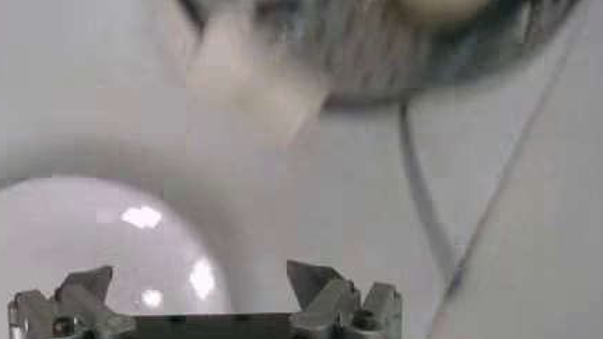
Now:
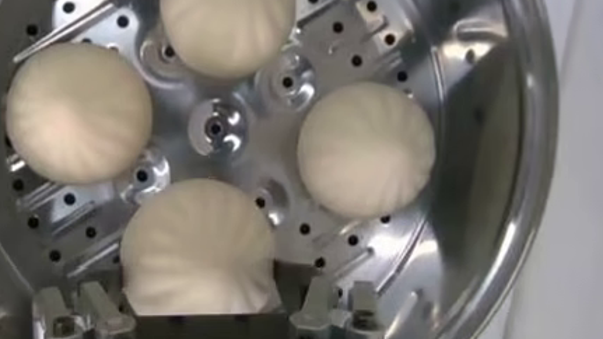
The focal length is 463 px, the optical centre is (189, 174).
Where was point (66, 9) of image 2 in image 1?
out of view
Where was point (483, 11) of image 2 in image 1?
out of view
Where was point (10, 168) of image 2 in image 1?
out of view
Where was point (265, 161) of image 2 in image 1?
out of view
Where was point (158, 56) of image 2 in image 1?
out of view
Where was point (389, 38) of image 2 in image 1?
out of view
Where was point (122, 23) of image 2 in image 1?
out of view
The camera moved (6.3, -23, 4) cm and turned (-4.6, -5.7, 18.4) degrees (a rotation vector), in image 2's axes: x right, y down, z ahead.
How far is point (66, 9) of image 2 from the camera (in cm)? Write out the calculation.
Match in image 1: out of view, so can't triangulate
Depth by eye ≈ 26.1 cm
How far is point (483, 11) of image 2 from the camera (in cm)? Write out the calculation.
Match in image 1: out of view, so can't triangulate
Depth by eye ≈ 22.3 cm
